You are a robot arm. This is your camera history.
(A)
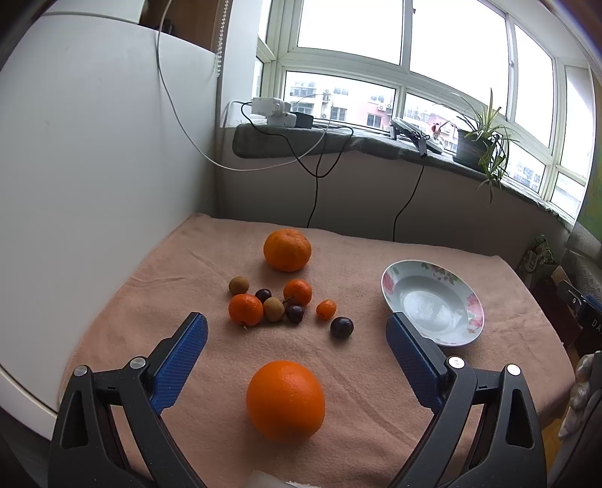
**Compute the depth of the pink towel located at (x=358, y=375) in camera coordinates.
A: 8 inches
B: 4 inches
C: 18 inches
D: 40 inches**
A: 8 inches

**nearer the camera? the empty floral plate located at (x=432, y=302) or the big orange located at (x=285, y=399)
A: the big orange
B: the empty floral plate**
A: the big orange

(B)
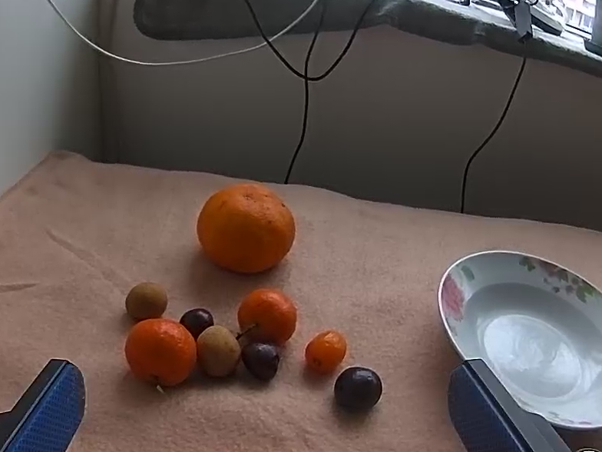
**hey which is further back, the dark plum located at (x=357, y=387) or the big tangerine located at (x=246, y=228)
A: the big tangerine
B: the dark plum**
A: the big tangerine

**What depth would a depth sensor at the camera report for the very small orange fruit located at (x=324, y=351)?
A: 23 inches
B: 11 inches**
B: 11 inches

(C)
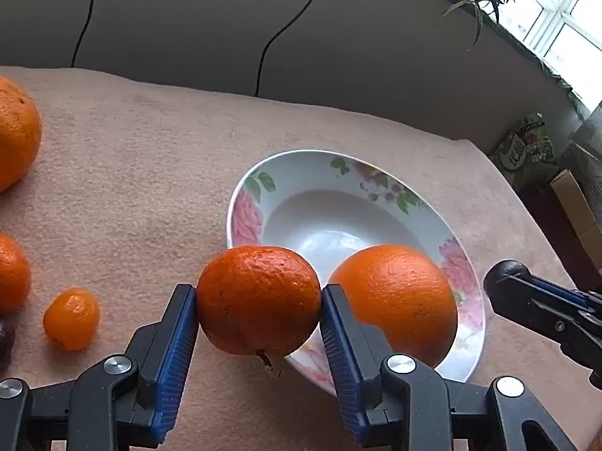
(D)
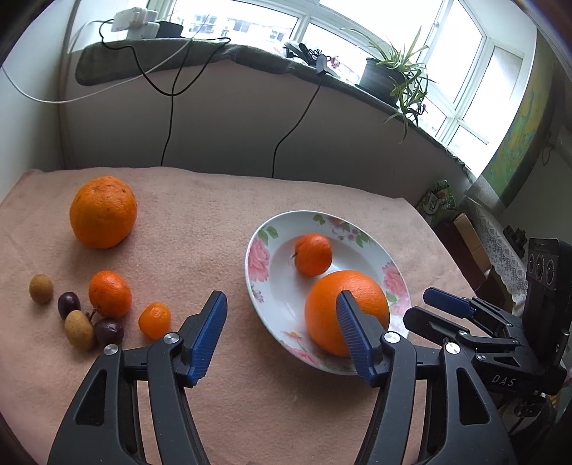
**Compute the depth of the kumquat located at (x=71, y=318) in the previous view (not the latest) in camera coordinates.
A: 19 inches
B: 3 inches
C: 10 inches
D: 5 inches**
D: 5 inches

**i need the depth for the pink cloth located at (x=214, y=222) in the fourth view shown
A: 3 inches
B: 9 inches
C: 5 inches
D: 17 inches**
B: 9 inches

